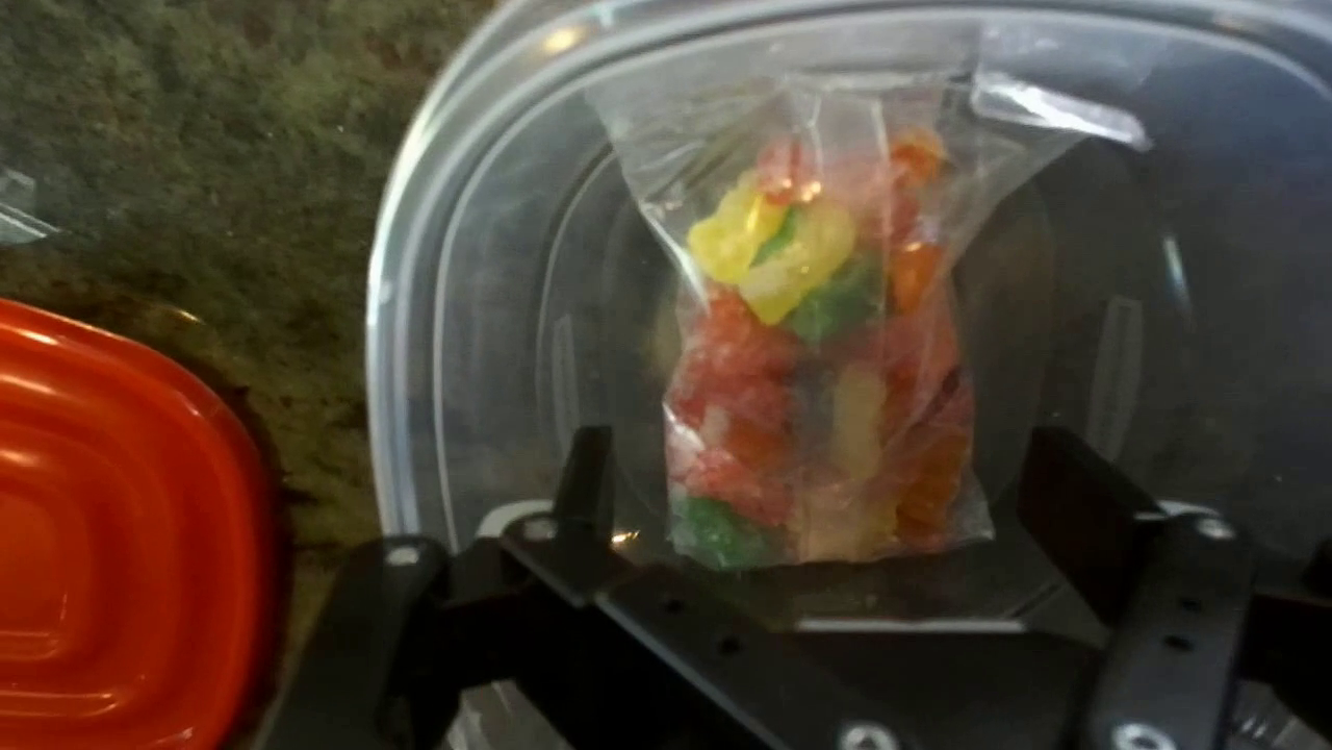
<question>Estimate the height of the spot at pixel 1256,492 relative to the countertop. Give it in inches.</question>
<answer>about 0.0 in</answer>
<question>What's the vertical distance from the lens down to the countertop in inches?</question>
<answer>about 7.3 in</answer>
